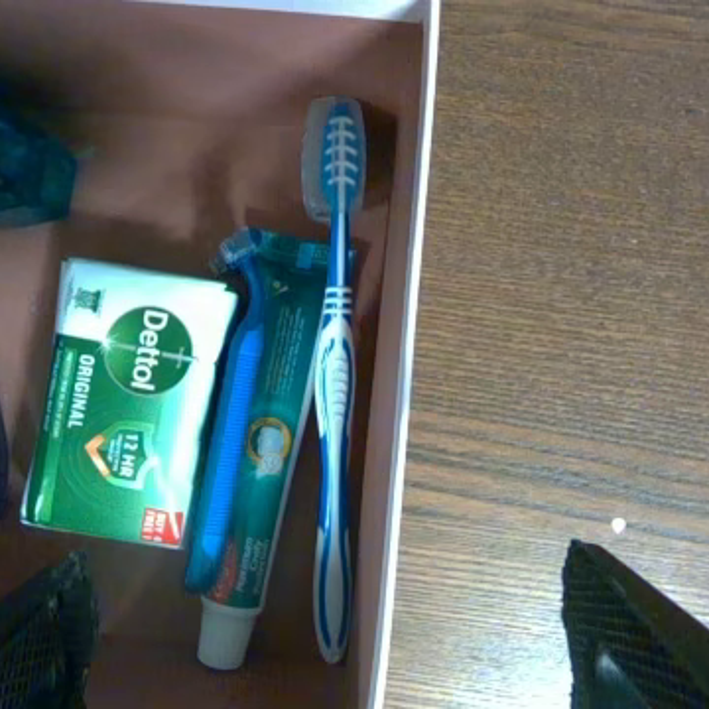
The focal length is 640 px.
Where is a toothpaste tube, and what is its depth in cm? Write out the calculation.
Pixel: (292, 258)
Endpoints: (251, 633), (277, 234)
Apparent size = sqrt((277 - 251)**2 + (633 - 234)**2) = 400 px
True size ~ 13.4 cm
Depth = focal length * true size / apparent size = 640 * 13.4 / 400 = 21.4 cm
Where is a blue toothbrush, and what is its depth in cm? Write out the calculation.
Pixel: (335, 117)
Endpoints: (333, 97), (333, 662)
Apparent size = 662 - 97 = 565 px
True size ~ 18.2 cm
Depth = focal length * true size / apparent size = 640 * 18.2 / 565 = 20.6 cm
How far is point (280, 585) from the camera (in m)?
0.228
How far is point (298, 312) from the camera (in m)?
0.206
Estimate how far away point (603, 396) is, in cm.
22.5
